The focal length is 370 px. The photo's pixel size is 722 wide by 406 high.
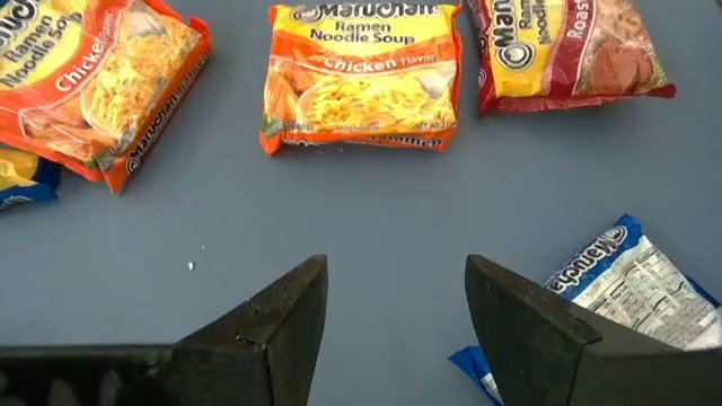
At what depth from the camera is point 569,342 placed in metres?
0.060

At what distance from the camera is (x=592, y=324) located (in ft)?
0.213

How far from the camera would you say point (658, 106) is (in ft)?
0.825

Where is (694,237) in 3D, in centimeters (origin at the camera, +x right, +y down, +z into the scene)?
(20.1, 1.9, 22.0)

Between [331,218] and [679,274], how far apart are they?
0.649ft

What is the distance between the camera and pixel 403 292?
213 mm

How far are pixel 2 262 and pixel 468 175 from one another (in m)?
0.297

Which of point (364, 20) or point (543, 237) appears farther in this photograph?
point (364, 20)

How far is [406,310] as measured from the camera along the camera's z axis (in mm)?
210

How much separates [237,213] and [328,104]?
0.294 ft

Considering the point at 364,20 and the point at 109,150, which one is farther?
the point at 364,20

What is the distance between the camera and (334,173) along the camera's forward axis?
0.787ft

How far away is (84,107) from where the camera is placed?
0.725 feet

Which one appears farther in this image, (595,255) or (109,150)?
(109,150)

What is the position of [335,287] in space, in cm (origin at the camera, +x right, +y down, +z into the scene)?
(-1.7, 4.7, 21.5)

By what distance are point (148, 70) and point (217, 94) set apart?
0.044m

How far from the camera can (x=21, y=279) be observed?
22.1cm
